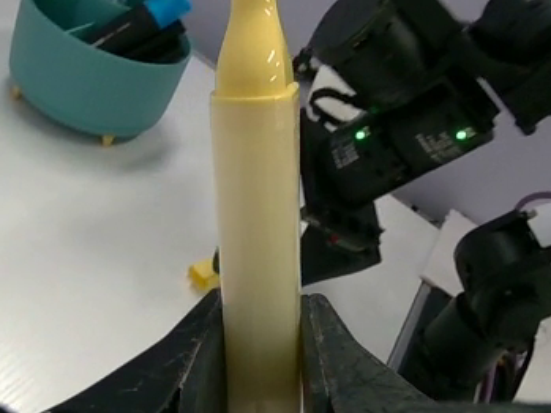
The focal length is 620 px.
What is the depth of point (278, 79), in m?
0.108
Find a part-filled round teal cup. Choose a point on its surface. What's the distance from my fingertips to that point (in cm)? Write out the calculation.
Where the fingertips would meet: pixel (267, 303), depth ≈ 14.9 cm
Part-filled round teal cup: pixel (103, 93), depth ≈ 51.5 cm
Ahead = object depth − fingertip depth = 51.5 − 14.9 = 36.6 cm
Right of the fingertips ≈ -15.2 cm
Down from the fingertips ≈ -13.5 cm
Distance = √(ahead² + right² + down²) = √(36.6² + (-15.2)² + (-13.5)²) = 41.9 cm
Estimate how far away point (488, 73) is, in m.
0.350
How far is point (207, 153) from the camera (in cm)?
63.5
